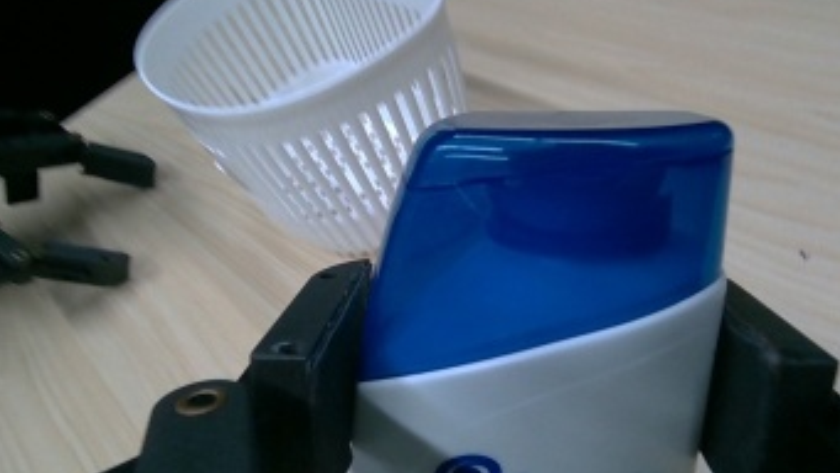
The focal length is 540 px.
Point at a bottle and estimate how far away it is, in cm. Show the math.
Position in the image: (548, 294)
Edges: (366, 325), (713, 344)
Apparent size = sqrt((713 - 366)**2 + (344 - 325)**2) = 348 px
Actual size ~ 5.0 cm
Distance from the camera = focal length * actual size / apparent size = 540 * 5.0 / 348 = 7.8 cm
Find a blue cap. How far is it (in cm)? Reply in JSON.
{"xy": [555, 230], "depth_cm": 7.1}
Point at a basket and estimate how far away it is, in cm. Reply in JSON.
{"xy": [294, 55], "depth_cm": 31.6}
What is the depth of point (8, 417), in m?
0.274
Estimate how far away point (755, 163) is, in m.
0.250
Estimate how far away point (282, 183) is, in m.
0.232
